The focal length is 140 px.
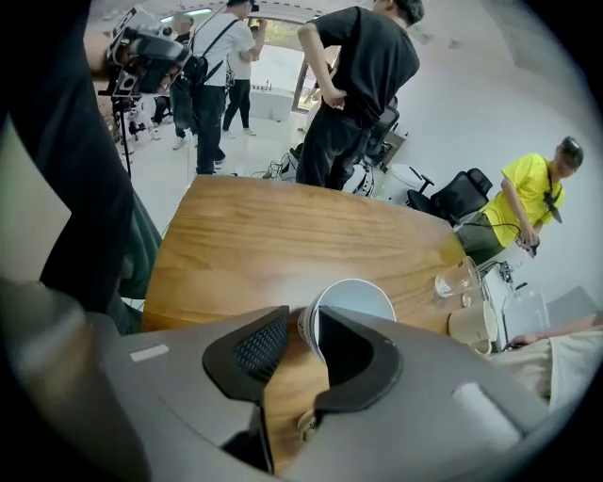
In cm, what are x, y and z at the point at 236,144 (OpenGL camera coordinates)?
(-93.5, 130.7, -168.1)

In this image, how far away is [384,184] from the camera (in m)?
1.70

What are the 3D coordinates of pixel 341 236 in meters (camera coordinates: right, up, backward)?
(0.075, 0.001, -0.267)

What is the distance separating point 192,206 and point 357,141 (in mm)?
740

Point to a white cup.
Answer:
(353, 300)

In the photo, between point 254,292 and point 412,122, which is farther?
point 412,122

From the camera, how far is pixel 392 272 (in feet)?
0.83

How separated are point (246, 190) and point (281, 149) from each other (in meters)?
1.99

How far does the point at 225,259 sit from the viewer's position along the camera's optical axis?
0.19m

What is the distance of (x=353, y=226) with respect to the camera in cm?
29.2

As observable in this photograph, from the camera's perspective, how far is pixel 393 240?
0.30m

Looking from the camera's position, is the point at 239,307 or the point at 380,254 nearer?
the point at 239,307

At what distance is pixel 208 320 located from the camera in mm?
141

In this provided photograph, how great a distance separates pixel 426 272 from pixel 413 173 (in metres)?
2.02

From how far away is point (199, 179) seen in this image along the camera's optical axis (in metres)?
0.26

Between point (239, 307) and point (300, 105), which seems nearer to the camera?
point (239, 307)

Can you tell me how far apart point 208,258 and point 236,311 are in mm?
85

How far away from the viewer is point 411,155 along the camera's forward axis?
6.071ft
